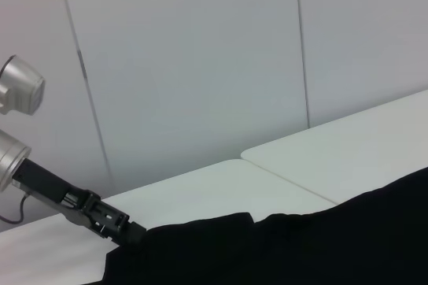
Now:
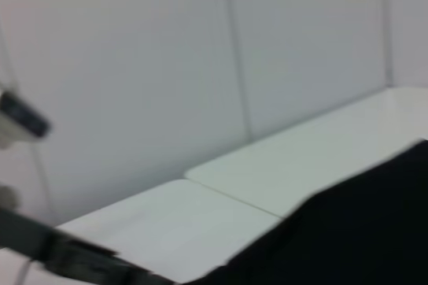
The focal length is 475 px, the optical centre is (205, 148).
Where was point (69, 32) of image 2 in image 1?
[138, 4]
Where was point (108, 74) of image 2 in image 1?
[173, 48]
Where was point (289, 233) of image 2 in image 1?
[350, 223]
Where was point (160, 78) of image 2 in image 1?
[223, 55]
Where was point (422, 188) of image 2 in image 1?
out of view
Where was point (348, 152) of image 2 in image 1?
[415, 144]
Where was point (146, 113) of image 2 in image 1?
[206, 90]
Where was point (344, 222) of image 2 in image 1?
[411, 217]
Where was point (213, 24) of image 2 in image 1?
[282, 2]
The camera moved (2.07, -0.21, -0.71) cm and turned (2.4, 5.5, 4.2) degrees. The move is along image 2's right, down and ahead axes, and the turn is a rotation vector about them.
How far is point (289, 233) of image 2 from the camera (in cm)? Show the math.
Same point in image 1: (350, 223)
Lens distortion: small
Without the rotation = (350, 223) rotated by (-2.4, -5.5, -4.2) degrees = (308, 232)
Parallax in x = 308 − 289 = 19 px
Pixels from centre = 308 − 205 = 103 px
Depth = (focal length × move right − pixels from centre × move ahead) / parallax = (475 × 2.07 − 103 × (-0.71)) / 19 = (983.25 − (-73.13)) / 19 = 1056.38 / 19 = 55.6 cm
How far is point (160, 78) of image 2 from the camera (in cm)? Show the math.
Same point in image 1: (223, 55)
Lens distortion: small
Without the rotation = (223, 55) rotated by (-2.4, -5.5, -4.2) degrees = (171, 76)
Parallax in x = 171 − 160 = 11 px
Pixels from centre = 171 − 205 = -34 px
Depth = (focal length × move right − pixels from centre × move ahead) / parallax = (475 × 2.07 − (-34) × (-0.71)) / 11 = (983.25 − 24.14) / 11 = 959.11 / 11 = 87.2 cm
